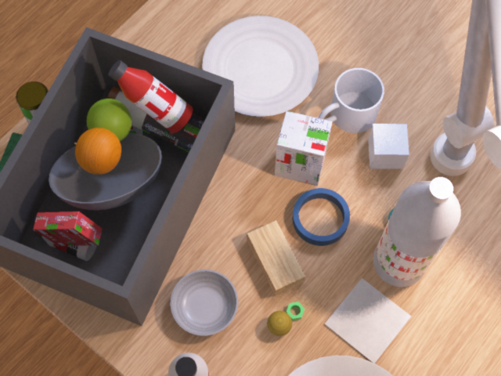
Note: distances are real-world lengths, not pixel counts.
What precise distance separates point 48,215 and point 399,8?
2.498 feet

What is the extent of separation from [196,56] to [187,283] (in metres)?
0.436

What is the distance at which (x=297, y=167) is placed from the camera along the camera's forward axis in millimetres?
1335

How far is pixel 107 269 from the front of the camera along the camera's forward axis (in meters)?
1.323

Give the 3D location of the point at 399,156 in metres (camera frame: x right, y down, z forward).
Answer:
(0.249, -0.053, 1.350)

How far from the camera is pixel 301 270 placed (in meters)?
1.291

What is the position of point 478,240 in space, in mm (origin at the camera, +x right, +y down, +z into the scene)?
(381, 88, 1347)

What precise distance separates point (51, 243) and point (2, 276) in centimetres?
89.7

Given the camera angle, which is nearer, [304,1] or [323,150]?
[323,150]

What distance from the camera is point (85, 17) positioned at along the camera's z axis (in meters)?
2.445

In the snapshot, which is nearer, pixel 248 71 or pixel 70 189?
pixel 70 189

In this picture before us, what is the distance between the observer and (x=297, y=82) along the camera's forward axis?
1.453 metres

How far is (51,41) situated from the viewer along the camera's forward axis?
2.412 m

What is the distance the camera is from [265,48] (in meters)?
1.487

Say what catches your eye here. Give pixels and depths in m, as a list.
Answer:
- bowl (112,183): 1.331 m
- tile (367,320): 1.289 m

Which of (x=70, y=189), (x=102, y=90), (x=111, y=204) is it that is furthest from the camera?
(x=102, y=90)

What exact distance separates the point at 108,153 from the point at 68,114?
5.26 inches

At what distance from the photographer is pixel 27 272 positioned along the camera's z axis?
127.9 cm
